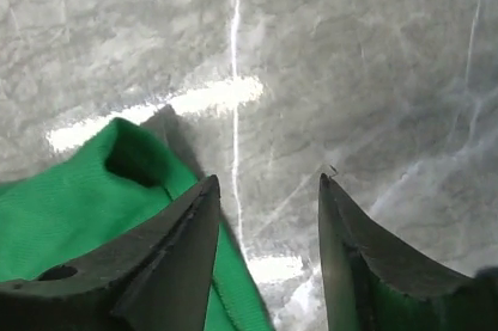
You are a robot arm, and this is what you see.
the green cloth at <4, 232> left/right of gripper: left
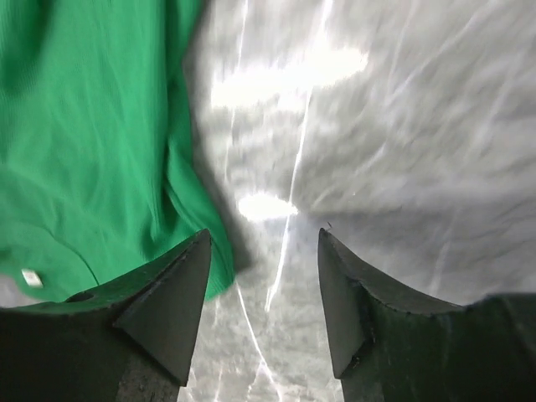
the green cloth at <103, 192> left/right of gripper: left
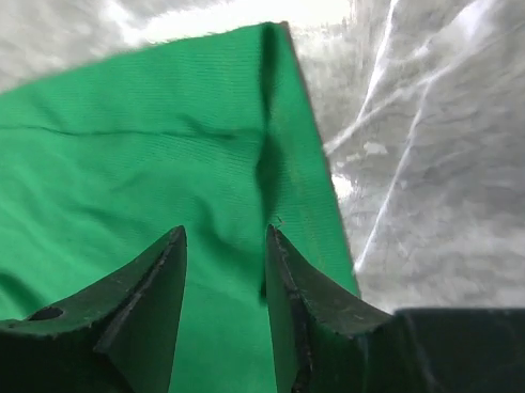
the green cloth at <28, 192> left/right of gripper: left
